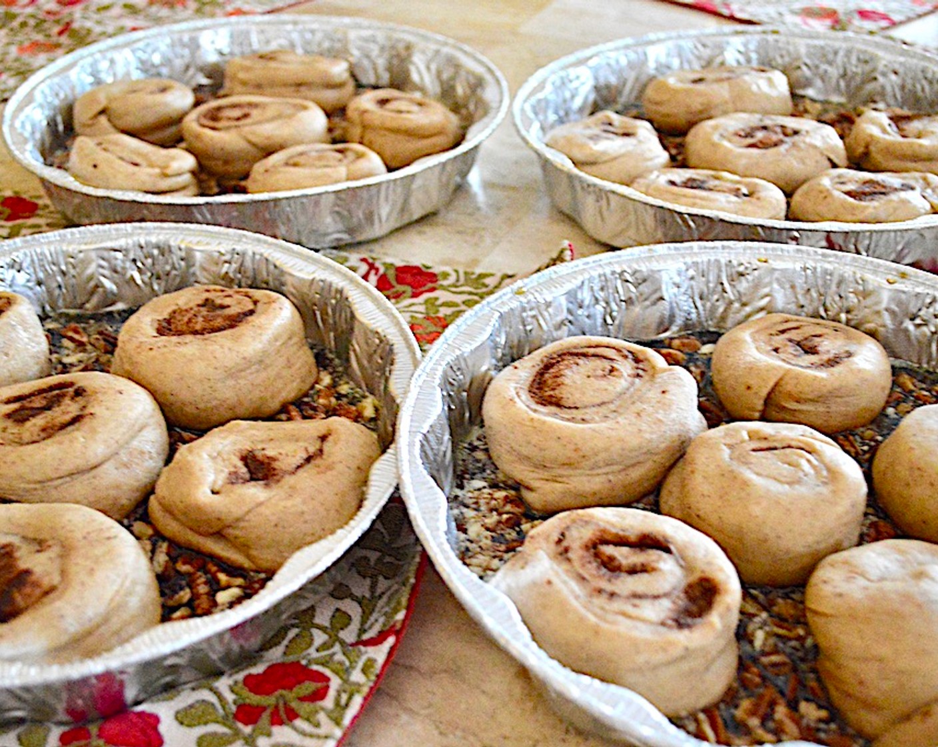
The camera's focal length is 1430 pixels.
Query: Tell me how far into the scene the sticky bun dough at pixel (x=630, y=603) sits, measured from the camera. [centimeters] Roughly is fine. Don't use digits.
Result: Thirty-seven centimetres.
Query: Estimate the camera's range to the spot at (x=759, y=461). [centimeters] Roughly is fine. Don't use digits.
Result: Forty-two centimetres.
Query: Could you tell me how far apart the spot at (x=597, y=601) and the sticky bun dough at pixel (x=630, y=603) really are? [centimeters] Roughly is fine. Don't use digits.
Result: One centimetre.
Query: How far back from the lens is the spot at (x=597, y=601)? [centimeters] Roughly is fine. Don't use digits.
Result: Thirty-seven centimetres.
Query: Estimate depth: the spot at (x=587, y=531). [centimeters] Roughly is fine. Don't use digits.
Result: Thirty-nine centimetres.
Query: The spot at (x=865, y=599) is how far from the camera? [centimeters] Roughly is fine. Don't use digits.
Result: Thirty-eight centimetres.
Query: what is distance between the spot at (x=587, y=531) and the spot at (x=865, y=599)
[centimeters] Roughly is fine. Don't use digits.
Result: Eight centimetres.
